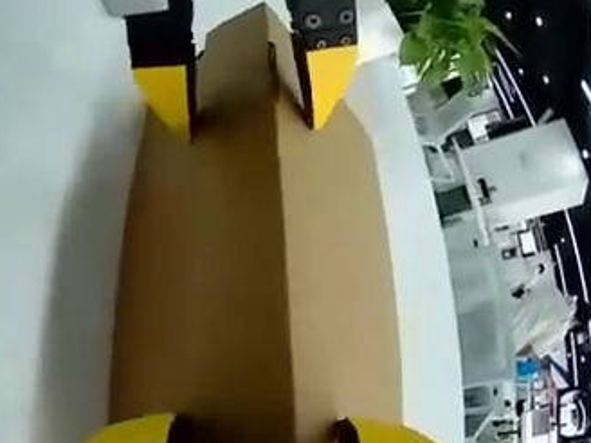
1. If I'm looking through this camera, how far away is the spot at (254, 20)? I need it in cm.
It's roughly 18.3 centimetres from the lens.
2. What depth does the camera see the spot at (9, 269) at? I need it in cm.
It's 13.3 centimetres away.
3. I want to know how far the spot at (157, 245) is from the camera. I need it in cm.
Close to 15.6 centimetres.
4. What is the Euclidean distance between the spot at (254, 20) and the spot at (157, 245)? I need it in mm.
The distance is about 128 millimetres.
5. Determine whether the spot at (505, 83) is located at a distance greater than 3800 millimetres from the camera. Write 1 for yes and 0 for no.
1
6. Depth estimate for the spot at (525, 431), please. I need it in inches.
It's about 95.1 inches away.
